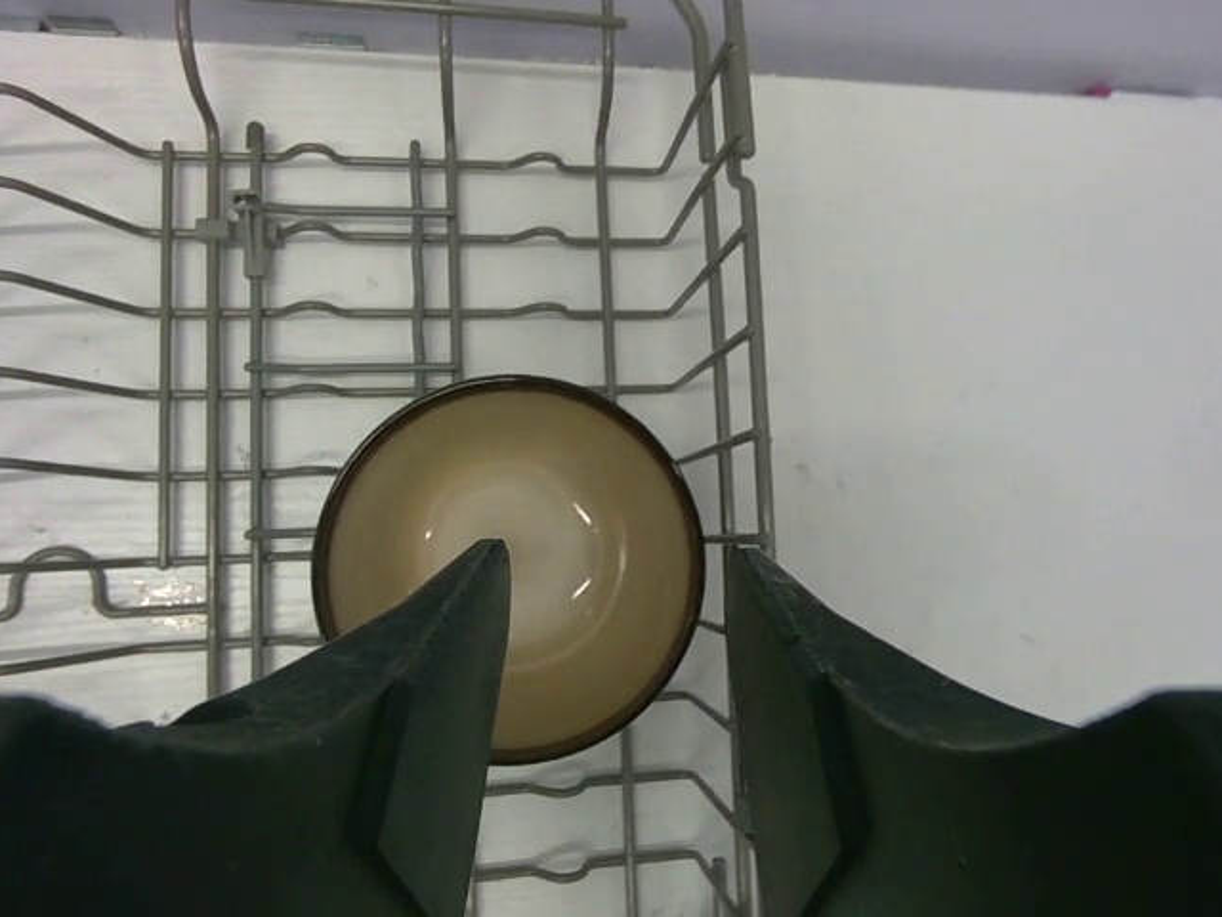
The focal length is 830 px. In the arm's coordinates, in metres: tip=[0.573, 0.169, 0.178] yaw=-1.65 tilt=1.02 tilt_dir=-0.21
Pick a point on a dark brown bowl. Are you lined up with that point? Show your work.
Dark brown bowl: at (573, 516)
Where the gripper would land if lowered straight down: (538, 566)
Offset right in the image ≈ 0.012 m
Offset up in the image ≈ 0.017 m
Image right, in the arm's axes = (cos(yaw), sin(yaw)) = (cos(-1.65), sin(-1.65)) = (-0.079, -0.997)
Image up, in the arm's axes = (-sin(yaw), cos(yaw)) = (0.997, -0.079)
Move = offset right * image right + offset up * image up = 0.012 * (-0.079, -0.997) + 0.017 * (0.997, -0.079) = (0.016, -0.013) m
New position = tip + move = (0.573, 0.169) + (0.016, -0.013) = (0.589, 0.156) m
Distance to move = sqrt(0.016^2 + (-0.013)^2) = 0.021 m
Lined up (within 0.02 m)? 0.021 >= 0.02, so no
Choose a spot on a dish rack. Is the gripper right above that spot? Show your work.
Dish rack: at (210, 287)
Where the gripper would land if lowered straight down: (538, 566)
Offset right in the image ≈ -0.116 m
Offset up in the image ≈ 0.097 m
Image right, in the arm's axes = (cos(yaw), sin(yaw)) = (cos(-1.65), sin(-1.65)) = (-0.079, -0.997)
Image up, in the arm's axes = (-sin(yaw), cos(yaw)) = (0.997, -0.079)
Move = offset right * image right + offset up * image up = -0.116 * (-0.079, -0.997) + 0.097 * (0.997, -0.079) = (0.106, 0.108) m
New position = tip + move = (0.573, 0.169) + (0.106, 0.108) = (0.679, 0.277) m
Distance to move = sqrt(0.106^2 + 0.108^2) = 0.151 m
Lined up (within 0.02 m)? 0.151 >= 0.02, so no
